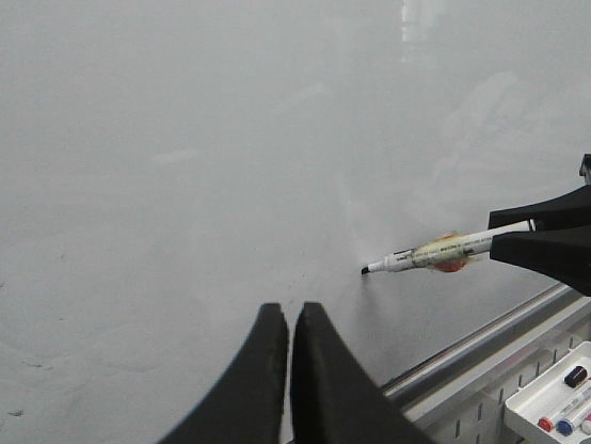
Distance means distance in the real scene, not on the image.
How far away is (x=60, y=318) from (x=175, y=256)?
0.223ft

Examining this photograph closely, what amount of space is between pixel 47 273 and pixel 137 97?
0.101 m

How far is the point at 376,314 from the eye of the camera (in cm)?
44.0

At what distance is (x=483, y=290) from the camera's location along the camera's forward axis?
1.760 feet

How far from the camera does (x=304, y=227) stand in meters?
0.367

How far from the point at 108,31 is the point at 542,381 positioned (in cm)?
65.2

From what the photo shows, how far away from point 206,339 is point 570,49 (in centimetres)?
45.1

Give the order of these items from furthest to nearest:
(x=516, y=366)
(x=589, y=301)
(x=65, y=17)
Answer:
(x=589, y=301) > (x=516, y=366) > (x=65, y=17)

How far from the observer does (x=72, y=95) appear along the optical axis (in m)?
0.253

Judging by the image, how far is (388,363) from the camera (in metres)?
0.468

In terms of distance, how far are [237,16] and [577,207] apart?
0.244m

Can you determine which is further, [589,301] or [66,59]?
[589,301]

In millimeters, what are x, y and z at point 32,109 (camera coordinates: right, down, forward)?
(-123, -53, 244)

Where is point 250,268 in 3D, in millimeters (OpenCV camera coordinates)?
(-30, 30, 348)

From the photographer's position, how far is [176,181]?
0.299 meters

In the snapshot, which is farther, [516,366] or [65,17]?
[516,366]

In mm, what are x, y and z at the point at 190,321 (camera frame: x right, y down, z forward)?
(-65, 62, 330)

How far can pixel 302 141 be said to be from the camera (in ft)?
1.136

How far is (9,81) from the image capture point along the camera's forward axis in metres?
0.236

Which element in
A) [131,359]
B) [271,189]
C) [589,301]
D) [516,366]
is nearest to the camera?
[131,359]

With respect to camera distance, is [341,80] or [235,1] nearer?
[235,1]

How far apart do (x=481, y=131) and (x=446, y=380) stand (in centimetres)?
25.1

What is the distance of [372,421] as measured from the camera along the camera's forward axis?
73 mm
